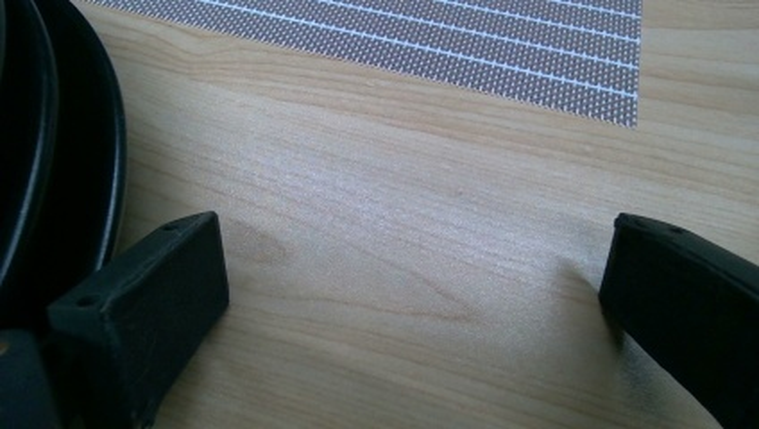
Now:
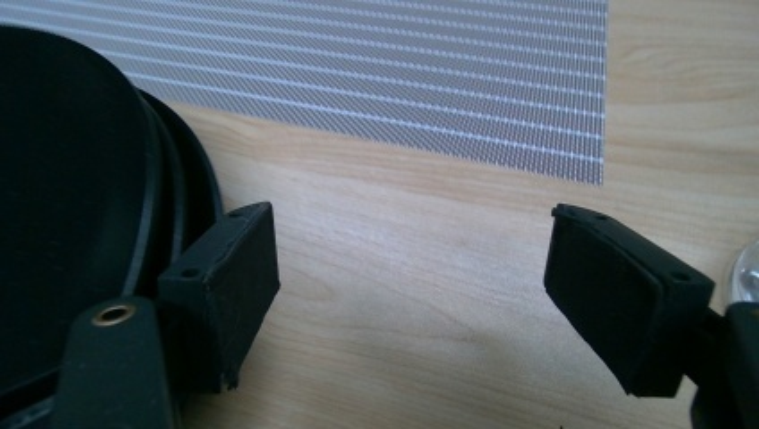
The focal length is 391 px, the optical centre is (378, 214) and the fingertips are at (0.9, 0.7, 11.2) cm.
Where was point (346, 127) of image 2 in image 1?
[313, 43]
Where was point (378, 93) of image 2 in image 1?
[357, 2]
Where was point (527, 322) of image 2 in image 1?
[538, 297]
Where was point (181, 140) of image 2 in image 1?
[80, 50]
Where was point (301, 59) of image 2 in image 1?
out of view
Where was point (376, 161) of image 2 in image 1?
[350, 86]
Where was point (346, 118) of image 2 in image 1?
[314, 32]
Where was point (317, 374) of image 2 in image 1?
[259, 361]
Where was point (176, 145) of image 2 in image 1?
[56, 59]
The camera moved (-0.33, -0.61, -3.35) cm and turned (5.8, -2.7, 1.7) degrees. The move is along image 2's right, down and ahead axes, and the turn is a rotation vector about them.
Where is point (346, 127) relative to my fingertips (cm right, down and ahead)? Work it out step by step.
Match in image 1: (313, 43)
Lens distortion: small
Without the rotation = (313, 43) rotated by (-5.8, 2.7, -1.7) degrees = (330, 91)
Parallax in y = 91 - 127 = -36 px
Pixels from centre = 91 - 214 = -123 px
Depth = (focal length * move down - pixels from centre * move ahead) / parallax = (391 * (-0.61) - (-123) * (-3.35)) / (-36) = (-238.51 - 412.05) / (-36) = -650.56 / (-36) = 18.1 cm
Right of the camera = (x - centre x) * depth / focal length = (346 - 378) * 18.1 / 391 = -1.5 cm
Down from the camera = (y - centre y) * depth / focal length = (127 - 214) * 18.1 / 391 = -4.0 cm
Offset = (right, down, depth) - fingertips = (-1.5, -4.0, 18.1) - (0.9, 0.7, 11.2) = (-2.4, -4.7, 6.9) cm
Between the fingers? no
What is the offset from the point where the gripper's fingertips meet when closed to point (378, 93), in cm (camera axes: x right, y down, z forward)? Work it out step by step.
Match in image 1: (357, 2)
Lens distortion: small
Without the rotation = (357, 2) rotated by (-5.8, 2.7, -1.7) degrees = (371, 51)
Parallax in y = 51 - 93 = -42 px
Pixels from centre = 51 - 214 = -163 px
Depth = (focal length * move down - pixels from centre * move ahead) / parallax = (391 * (-0.61) - (-163) * (-3.35)) / (-42) = (-238.51 - 546.05) / (-42) = -784.56 / (-42) = 18.7 cm
Right of the camera = (x - centre x) * depth / focal length = (378 - 378) * 18.7 / 391 = 0.0 cm
Down from the camera = (y - centre y) * depth / focal length = (93 - 214) * 18.7 / 391 = -5.8 cm
Offset = (right, down, depth) - fingertips = (0.0, -5.8, 18.7) - (0.9, 0.7, 11.2) = (-0.9, -6.5, 7.5) cm
Between the fingers? no
